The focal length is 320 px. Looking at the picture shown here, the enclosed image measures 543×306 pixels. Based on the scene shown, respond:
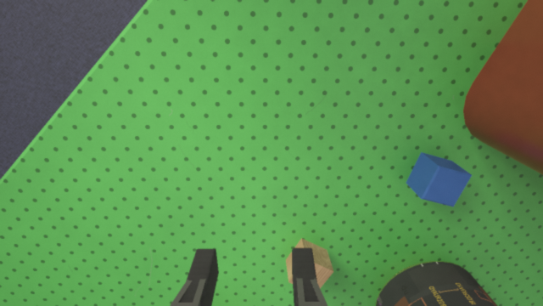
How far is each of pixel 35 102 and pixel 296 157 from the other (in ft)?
3.070

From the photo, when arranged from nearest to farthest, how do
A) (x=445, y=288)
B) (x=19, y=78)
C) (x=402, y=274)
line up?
(x=445, y=288), (x=402, y=274), (x=19, y=78)

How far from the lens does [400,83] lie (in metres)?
0.178

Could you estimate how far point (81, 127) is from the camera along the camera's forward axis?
6.97 inches

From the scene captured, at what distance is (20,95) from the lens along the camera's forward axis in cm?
85.0

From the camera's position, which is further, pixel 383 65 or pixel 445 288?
pixel 445 288

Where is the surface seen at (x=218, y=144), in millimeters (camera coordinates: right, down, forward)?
(-30, -5, 185)

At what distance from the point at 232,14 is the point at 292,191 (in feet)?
0.346

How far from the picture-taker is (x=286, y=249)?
216 mm

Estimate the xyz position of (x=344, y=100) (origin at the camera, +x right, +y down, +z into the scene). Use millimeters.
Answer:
(40, -29, 179)

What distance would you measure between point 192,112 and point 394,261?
0.169 meters

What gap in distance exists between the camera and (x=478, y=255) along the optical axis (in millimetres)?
228

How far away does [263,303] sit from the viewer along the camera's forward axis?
0.234 metres

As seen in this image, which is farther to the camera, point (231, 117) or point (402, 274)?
point (402, 274)

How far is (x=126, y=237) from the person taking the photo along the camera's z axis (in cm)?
20.6

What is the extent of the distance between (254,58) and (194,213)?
101mm

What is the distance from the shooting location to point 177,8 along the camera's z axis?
0.516ft
